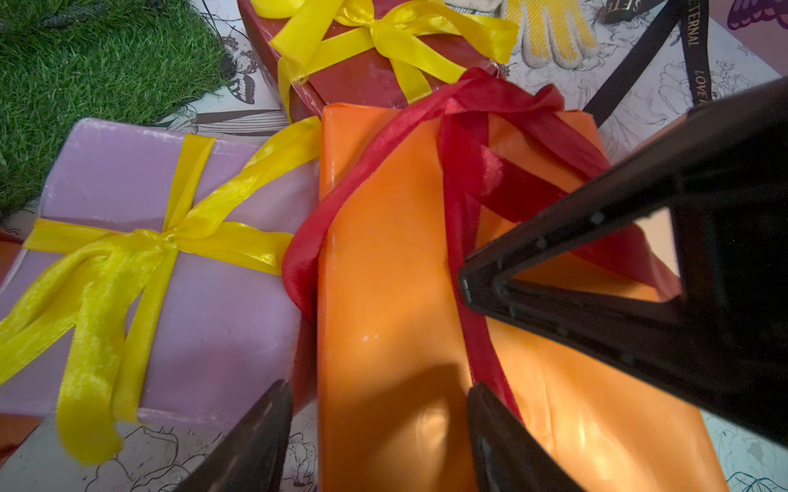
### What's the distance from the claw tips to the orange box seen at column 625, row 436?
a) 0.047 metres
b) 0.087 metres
b)

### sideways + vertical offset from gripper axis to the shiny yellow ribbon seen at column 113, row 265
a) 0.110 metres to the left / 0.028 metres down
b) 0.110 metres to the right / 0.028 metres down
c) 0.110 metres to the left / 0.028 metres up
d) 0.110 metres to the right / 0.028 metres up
c)

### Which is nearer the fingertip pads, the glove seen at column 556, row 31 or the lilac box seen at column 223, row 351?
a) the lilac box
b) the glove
a)

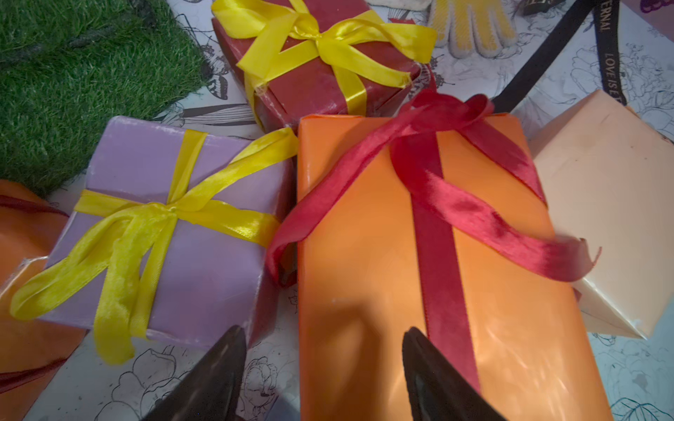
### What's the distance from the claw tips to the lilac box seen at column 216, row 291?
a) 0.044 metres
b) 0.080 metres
b)

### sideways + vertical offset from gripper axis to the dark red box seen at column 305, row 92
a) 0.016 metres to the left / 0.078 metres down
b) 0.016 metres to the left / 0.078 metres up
b)

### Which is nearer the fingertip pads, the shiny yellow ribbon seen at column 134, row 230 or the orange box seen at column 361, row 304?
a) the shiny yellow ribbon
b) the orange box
b)

